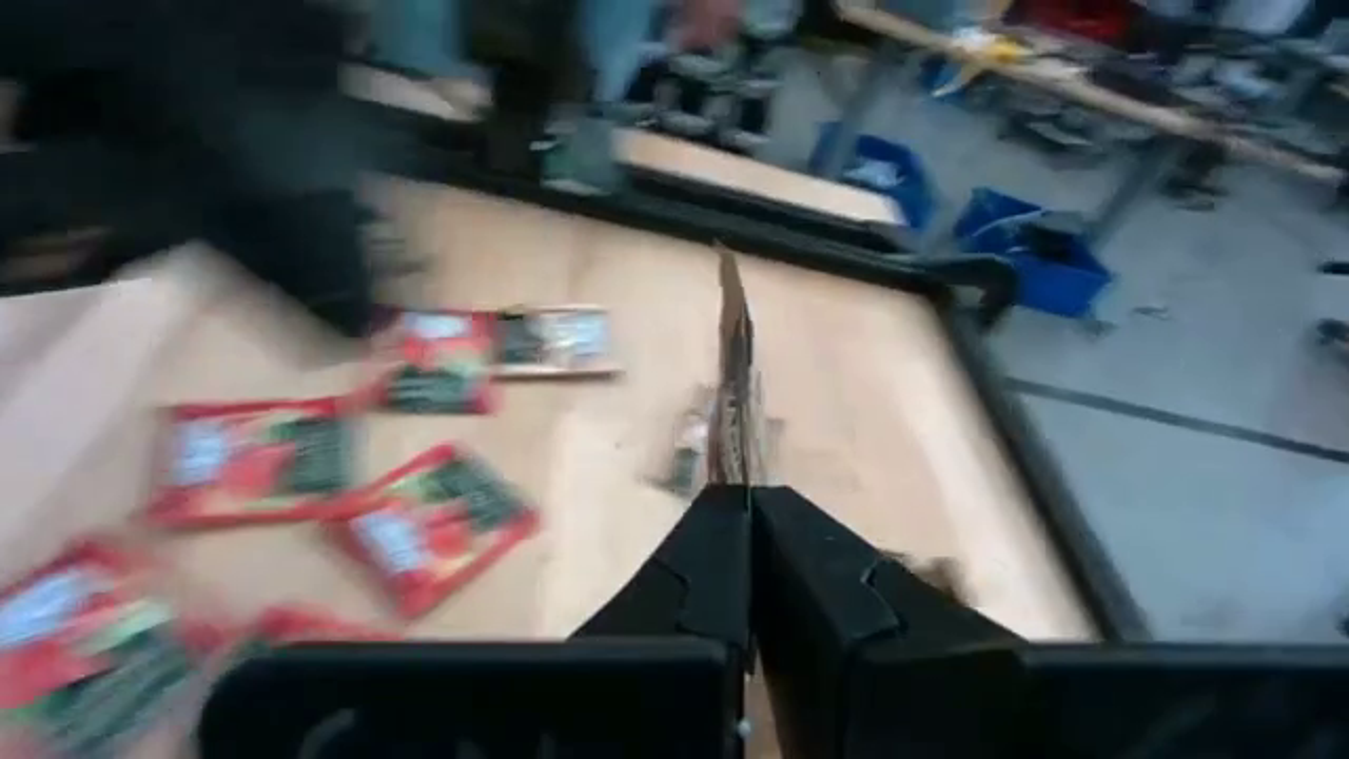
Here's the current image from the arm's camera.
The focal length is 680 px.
| true width of the red strawberry sachet at [443, 517] (centimeters) | 7.1 |
| measured depth of the red strawberry sachet at [443, 517] (centimeters) | 30.1 |
